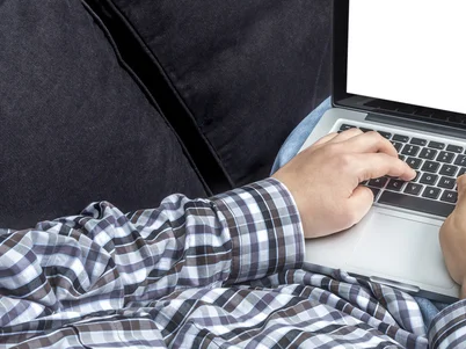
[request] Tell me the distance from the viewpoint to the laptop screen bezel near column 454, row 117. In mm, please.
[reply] 1327 mm
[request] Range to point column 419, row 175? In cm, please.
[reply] 128.7 cm
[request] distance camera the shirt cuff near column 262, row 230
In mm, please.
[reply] 1170 mm
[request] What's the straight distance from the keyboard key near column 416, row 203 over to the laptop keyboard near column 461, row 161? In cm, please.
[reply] 7.6 cm
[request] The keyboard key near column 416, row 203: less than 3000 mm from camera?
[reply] yes
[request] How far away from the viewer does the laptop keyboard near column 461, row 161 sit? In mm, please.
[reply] 1296 mm
